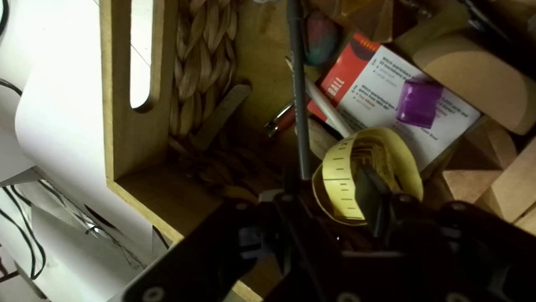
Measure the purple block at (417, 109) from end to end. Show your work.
Actual size ≈ 2.5 cm
Endpoints: (413, 124), (424, 83)
Size in pixels = √((424 - 413)² + (124 - 83)²) = 42 px
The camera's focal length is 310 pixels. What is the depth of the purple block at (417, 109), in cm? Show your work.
Distance from the camera = focal length × actual size / size in pixels = 310 × 2.5 / 42 = 18.5 cm
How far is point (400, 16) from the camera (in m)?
0.166
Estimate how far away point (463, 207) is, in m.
0.118
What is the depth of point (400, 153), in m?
0.197
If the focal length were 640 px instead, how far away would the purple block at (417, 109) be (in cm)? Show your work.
Distance from the camera = focal length × actual size / size in pixels = 640 × 2.5 / 42 = 38.1 cm
